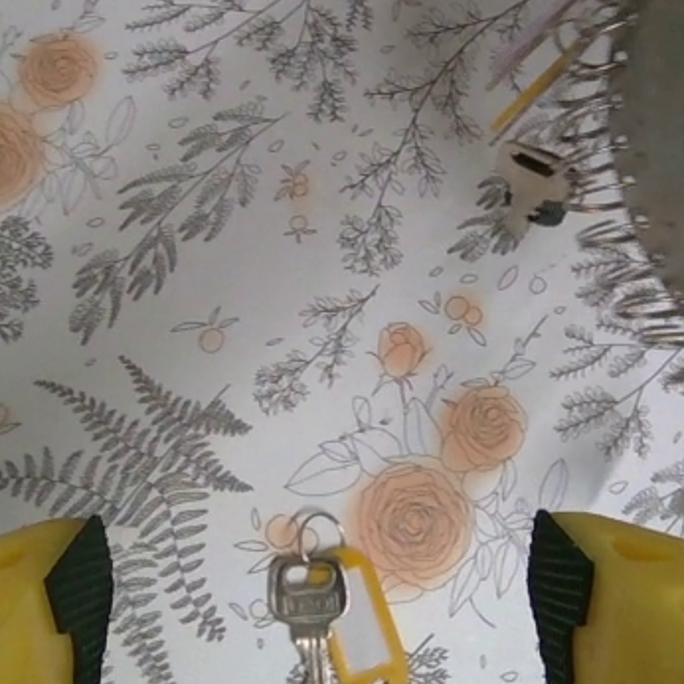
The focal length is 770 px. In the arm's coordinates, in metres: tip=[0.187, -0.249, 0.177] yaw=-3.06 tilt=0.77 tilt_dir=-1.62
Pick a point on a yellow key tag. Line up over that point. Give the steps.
Yellow key tag: at (366, 651)
Going straight down, the gripper lands at: (258, 528)
Gap right in the picture ≈ 0.034 m
Gap up in the picture ≈ -0.038 m
Picture right, in the arm's axes = (cos(yaw), sin(yaw)) = (cos(-3.06), sin(-3.06)) = (-0.997, -0.082)
Picture up, in the arm's axes = (-sin(yaw), cos(yaw)) = (0.082, -0.997)
Move = gap right × picture right + gap up × picture up = 0.034 × (-0.997, -0.082) + (-0.038) × (0.082, -0.997) = (-0.037, 0.035) m
Target = tip + move = (0.187, -0.249) + (-0.037, 0.035) = (0.150, -0.214) m
Distance to move = √((-0.037)² + 0.035²) = 0.051 m
Lined up already (within 0.02 m)? 0.051 ≥ 0.02, so no
